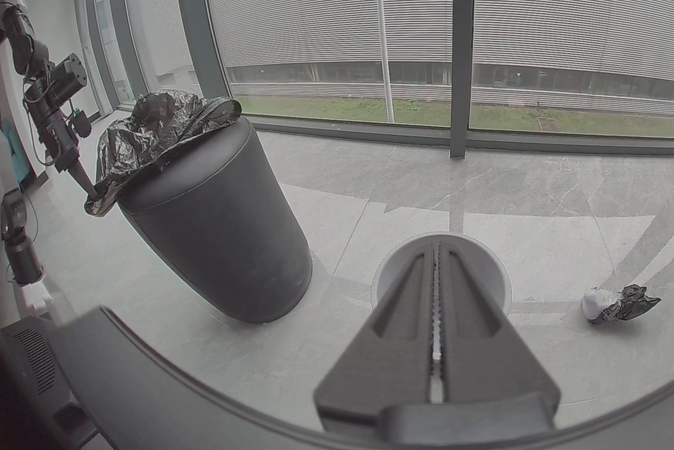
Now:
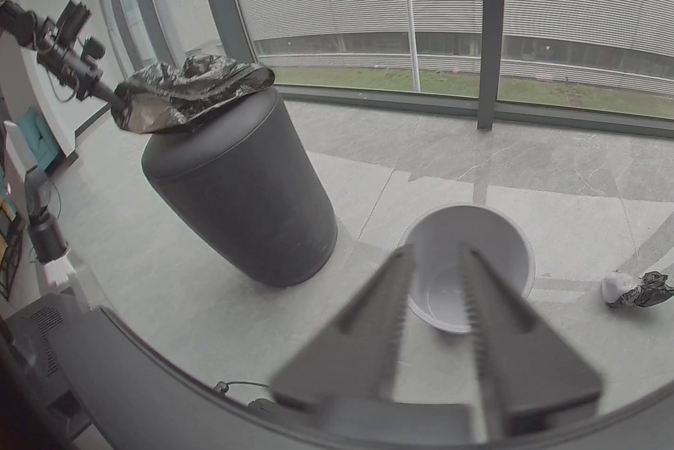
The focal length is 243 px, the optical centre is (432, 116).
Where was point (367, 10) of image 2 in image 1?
[341, 41]
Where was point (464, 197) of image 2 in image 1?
[440, 226]
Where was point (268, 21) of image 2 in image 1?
[242, 48]
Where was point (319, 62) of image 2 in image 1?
[292, 92]
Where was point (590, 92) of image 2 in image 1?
[558, 116]
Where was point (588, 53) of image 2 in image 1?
[555, 80]
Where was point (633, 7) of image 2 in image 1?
[596, 34]
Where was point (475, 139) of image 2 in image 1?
[449, 168]
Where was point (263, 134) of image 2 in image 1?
[236, 166]
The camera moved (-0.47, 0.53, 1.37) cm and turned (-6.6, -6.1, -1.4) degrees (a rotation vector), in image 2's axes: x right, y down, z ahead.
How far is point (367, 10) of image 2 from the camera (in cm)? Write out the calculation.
Same point in image 1: (341, 41)
Lens distortion: too large to triangulate
Estimated depth ~ 94.9 cm
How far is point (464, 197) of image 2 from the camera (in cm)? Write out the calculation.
Same point in image 1: (440, 226)
Lens distortion: small
Without the rotation = (440, 226) rotated by (6.6, 6.1, 1.4) degrees = (463, 195)
Shift in y = 195 - 197 = -2 px, too small to triangulate
Estimated depth ~ 71.2 cm
